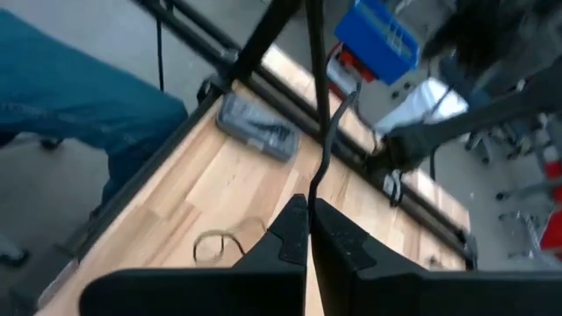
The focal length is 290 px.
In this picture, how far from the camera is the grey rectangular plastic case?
~49.5 centimeters
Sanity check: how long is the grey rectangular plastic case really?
~15.5 centimeters
